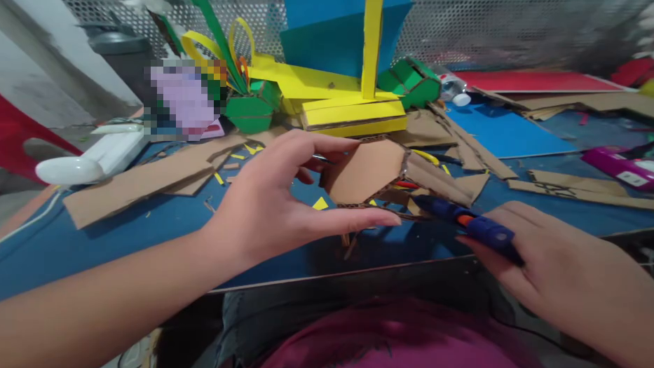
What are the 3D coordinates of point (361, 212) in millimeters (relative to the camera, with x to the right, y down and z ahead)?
(23, 25, 152)

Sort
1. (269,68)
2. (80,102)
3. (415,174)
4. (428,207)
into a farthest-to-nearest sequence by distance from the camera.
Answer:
(80,102) > (269,68) > (428,207) > (415,174)

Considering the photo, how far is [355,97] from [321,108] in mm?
77

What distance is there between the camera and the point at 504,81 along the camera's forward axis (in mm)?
570

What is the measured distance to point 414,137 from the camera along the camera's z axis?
0.41 metres

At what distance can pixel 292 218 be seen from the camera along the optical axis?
15.1 cm

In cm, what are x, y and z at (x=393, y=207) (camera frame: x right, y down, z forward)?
(8.7, 4.0, 29.8)

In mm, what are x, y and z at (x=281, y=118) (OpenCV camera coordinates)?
(-98, -187, 469)

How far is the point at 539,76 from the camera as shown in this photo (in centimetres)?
59.7

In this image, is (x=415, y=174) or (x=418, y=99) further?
(x=418, y=99)

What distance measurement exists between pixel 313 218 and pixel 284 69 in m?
0.50

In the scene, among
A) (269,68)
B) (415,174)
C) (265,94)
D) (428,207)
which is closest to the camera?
(415,174)

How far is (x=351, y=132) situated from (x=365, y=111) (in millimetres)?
50

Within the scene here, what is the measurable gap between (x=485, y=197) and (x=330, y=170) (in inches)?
9.79

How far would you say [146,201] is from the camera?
30.4 cm

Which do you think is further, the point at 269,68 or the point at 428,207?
the point at 269,68

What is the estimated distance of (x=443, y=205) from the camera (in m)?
0.22

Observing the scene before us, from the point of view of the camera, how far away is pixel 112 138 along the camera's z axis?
37.7cm

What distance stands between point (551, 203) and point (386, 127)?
26.4cm

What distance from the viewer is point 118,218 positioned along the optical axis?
285 millimetres

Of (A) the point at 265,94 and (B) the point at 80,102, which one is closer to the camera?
(A) the point at 265,94

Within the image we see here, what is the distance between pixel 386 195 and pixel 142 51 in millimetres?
552

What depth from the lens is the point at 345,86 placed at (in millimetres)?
497
